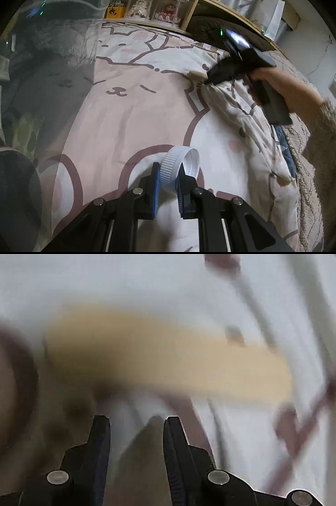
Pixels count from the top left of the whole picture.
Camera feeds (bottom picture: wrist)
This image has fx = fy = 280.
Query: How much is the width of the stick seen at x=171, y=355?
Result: 4.0 cm
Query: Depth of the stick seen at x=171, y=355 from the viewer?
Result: 14.4 cm
